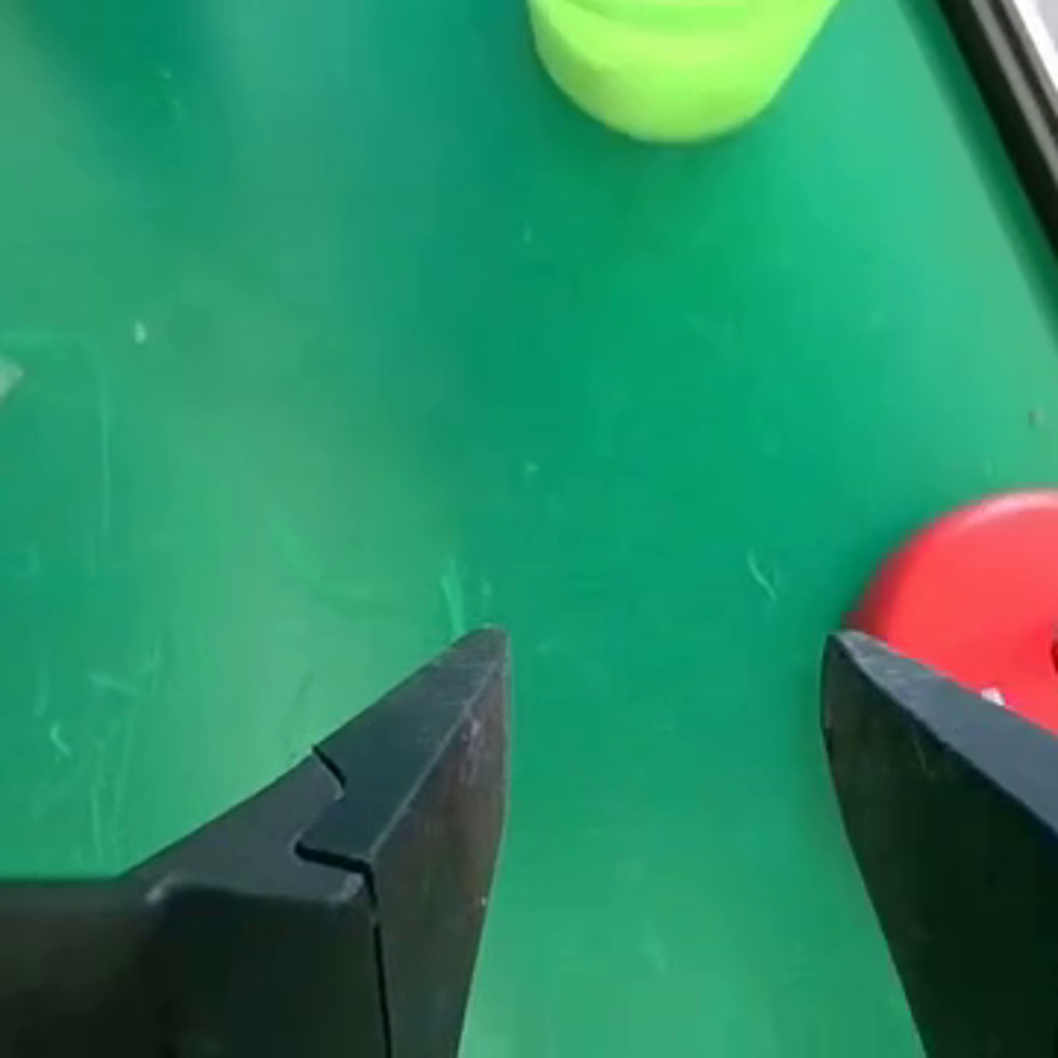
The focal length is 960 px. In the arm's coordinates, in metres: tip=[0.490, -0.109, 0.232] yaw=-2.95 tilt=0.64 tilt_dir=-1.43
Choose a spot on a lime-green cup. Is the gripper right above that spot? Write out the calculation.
Lime-green cup: at (674, 69)
Where the gripper would land: (607, 762)
Error right in the picture ≈ 0.020 m
Error up in the picture ≈ 0.228 m
Picture right, in the arm's axes = (cos(yaw), sin(yaw)) = (cos(-2.95), sin(-2.95)) = (-0.982, -0.190)
Picture up, in the arm's axes = (-sin(yaw), cos(yaw)) = (0.190, -0.982)
Move = error right × picture right + error up × picture up = 0.020 × (-0.982, -0.190) + 0.228 × (0.190, -0.982) = (0.024, -0.228) m
Goal = tip + move = (0.490, -0.109) + (0.024, -0.228) = (0.514, -0.337) m
Length of the move = √(0.024² + (-0.228)²) = 0.229 m
Lined up (within 0.02 m)? 0.229 ≥ 0.02, so no
